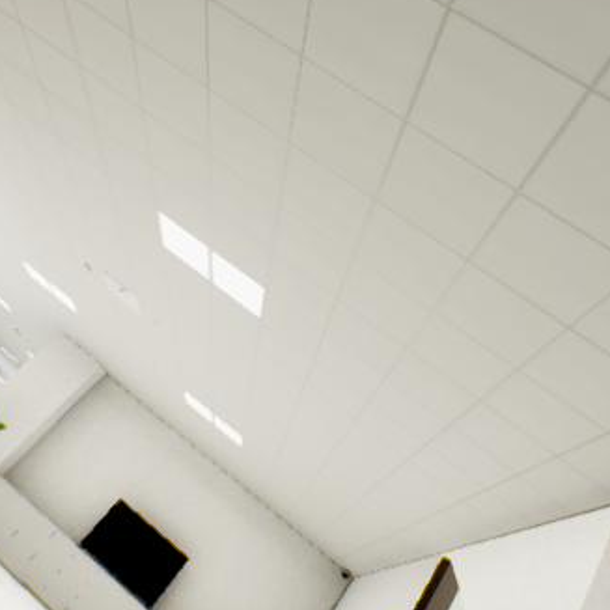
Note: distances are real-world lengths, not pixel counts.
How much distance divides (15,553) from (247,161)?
8189 millimetres

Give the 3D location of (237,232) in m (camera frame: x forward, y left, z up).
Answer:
(3.77, 0.42, 0.47)

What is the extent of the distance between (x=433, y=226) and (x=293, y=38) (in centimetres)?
97

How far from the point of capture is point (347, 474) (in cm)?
600

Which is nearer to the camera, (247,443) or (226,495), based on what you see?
(247,443)

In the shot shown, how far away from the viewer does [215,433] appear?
857cm

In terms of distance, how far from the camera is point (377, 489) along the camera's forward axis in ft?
18.8

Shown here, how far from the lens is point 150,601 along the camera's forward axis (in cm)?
908

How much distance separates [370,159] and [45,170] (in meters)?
3.71

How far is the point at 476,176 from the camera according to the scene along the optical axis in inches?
87.6

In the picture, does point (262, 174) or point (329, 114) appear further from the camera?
point (262, 174)

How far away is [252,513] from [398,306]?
7742 mm

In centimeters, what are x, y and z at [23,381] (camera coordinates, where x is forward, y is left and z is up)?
(1012, 467, -125)

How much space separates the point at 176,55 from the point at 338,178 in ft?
3.29

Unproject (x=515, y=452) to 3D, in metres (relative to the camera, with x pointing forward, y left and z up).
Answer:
(3.57, -1.25, -0.86)

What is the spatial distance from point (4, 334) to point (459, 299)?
657 inches

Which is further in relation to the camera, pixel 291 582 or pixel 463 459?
pixel 291 582

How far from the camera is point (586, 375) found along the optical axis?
2.67 metres

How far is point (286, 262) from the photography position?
365cm

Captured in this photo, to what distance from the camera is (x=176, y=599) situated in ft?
30.8

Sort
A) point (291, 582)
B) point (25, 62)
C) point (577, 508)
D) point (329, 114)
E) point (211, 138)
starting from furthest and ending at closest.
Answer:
point (291, 582), point (25, 62), point (577, 508), point (211, 138), point (329, 114)

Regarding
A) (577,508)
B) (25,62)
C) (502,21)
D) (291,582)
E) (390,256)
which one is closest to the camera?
(502,21)

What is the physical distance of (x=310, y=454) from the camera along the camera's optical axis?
631 centimetres
